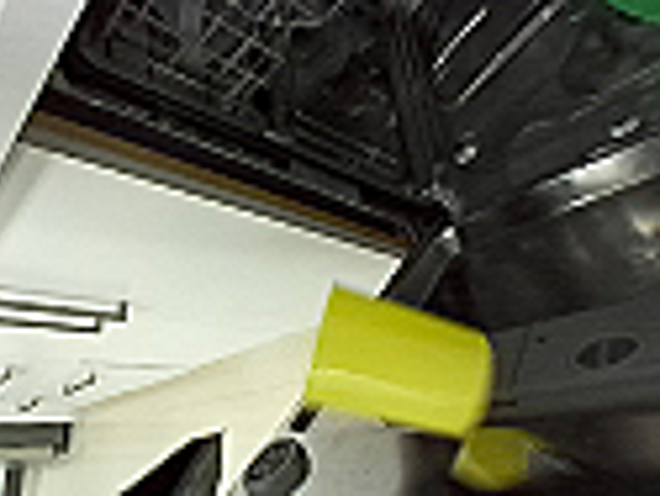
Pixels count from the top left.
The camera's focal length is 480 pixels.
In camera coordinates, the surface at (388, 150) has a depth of 75cm.
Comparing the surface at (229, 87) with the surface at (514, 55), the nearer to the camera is the surface at (229, 87).
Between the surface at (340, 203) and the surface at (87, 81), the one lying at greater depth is the surface at (340, 203).
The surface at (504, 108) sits 76cm from the camera.
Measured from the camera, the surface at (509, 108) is 75cm away.
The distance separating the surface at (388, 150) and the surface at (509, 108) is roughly 20cm.
